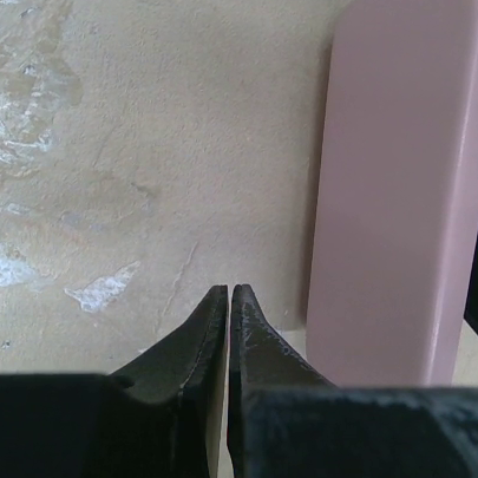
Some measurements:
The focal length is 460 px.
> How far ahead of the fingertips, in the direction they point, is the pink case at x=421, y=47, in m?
Roughly 0.054 m
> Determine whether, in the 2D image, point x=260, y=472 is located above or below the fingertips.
Below
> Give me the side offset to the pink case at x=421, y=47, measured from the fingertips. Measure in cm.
Right by 6.1 cm
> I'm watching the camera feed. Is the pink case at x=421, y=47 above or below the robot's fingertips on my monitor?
Above
